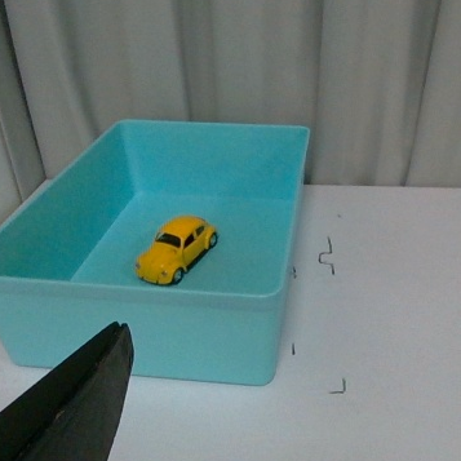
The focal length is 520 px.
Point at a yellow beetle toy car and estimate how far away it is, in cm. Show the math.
Location: (186, 236)
Endpoints: (144, 280), (203, 219)
Size in pixels = sqrt((203 - 144)**2 + (280 - 219)**2) = 85 px
Real size ~ 8.5 cm
Distance = focal length * real size / size in pixels = 520 * 8.5 / 85 = 52.0 cm
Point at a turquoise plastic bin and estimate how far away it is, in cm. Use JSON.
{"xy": [120, 187], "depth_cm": 61.3}
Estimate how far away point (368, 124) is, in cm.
61.8
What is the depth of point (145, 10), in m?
0.555
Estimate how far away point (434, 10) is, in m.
0.551
